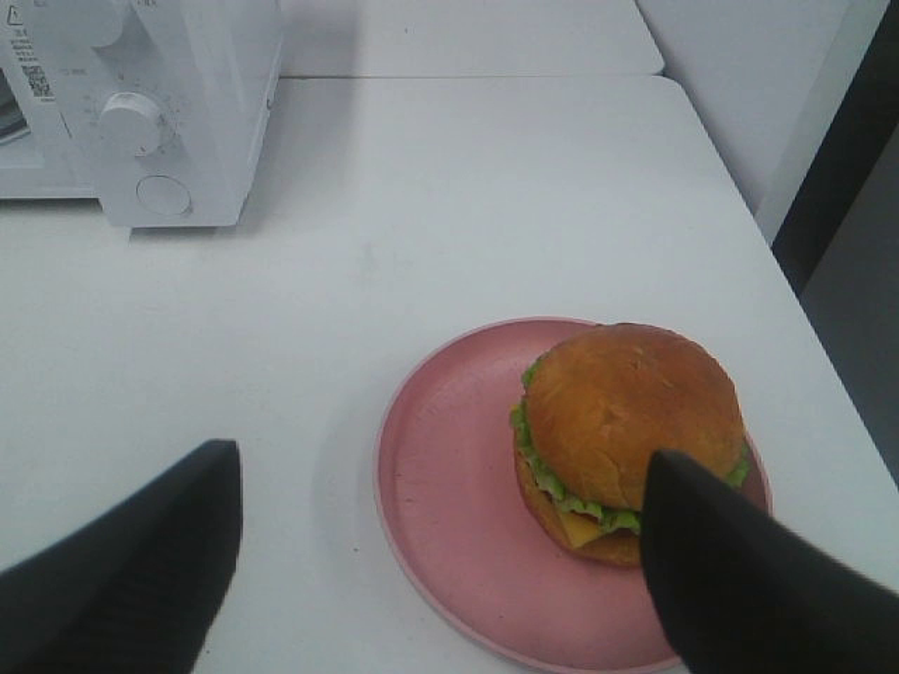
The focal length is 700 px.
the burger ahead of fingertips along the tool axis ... 7.1 in
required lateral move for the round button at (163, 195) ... left
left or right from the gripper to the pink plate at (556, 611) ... right
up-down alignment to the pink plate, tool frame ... 7.3 in down
